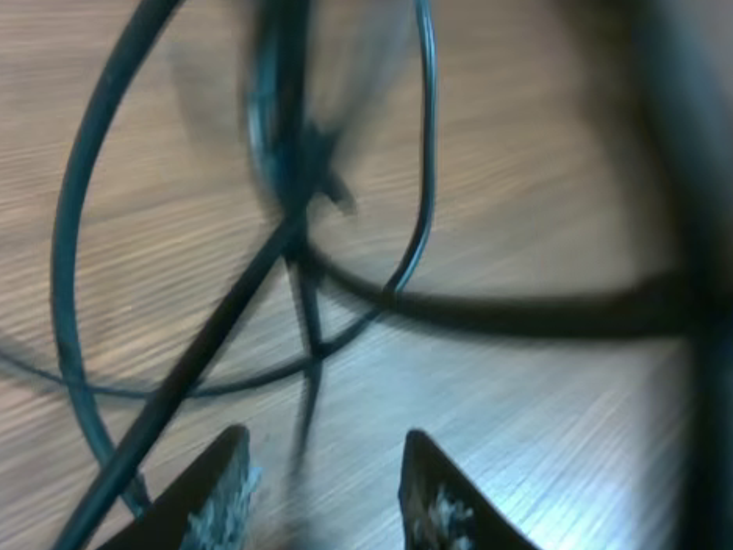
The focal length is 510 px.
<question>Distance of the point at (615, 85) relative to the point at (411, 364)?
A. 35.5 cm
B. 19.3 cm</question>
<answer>A</answer>
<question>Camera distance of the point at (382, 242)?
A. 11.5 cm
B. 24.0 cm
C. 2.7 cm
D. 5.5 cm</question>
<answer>B</answer>
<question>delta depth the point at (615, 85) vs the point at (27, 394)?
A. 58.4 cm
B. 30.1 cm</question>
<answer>B</answer>
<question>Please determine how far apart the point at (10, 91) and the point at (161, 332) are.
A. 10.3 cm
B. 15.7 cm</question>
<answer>A</answer>
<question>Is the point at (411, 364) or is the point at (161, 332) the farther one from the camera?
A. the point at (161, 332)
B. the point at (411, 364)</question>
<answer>B</answer>
